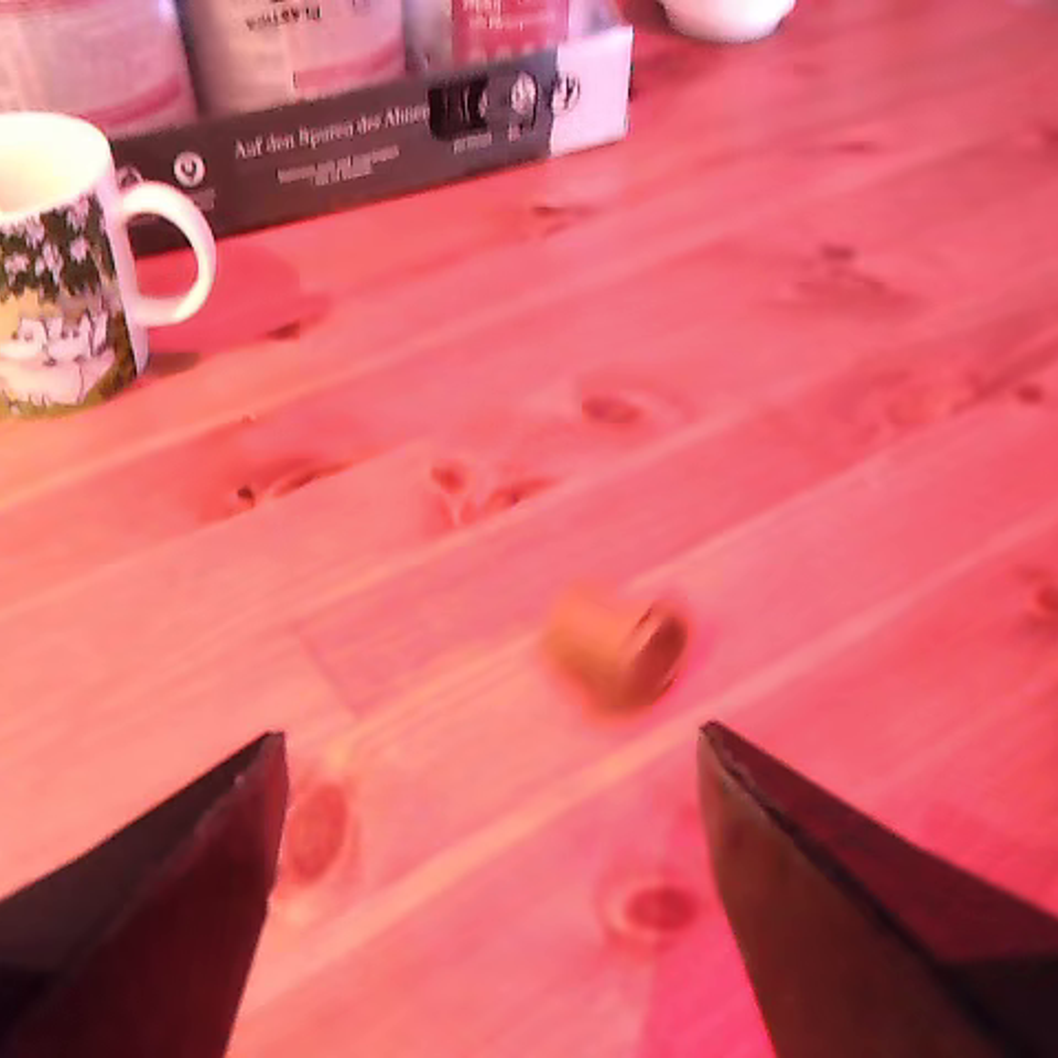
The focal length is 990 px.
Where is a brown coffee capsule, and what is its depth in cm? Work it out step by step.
Location: (618, 644)
Opposite edges: (545, 641), (680, 665)
Size in pixels = sqrt((680 - 545)**2 + (665 - 641)**2) = 137 px
Actual size ~ 3.8 cm
Distance from the camera = focal length * actual size / size in pixels = 990 * 3.8 / 137 = 27.5 cm
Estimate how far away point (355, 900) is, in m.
0.234
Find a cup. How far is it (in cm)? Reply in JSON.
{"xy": [12, 261], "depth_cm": 31.6}
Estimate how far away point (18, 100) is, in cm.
38.6
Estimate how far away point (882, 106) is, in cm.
53.1
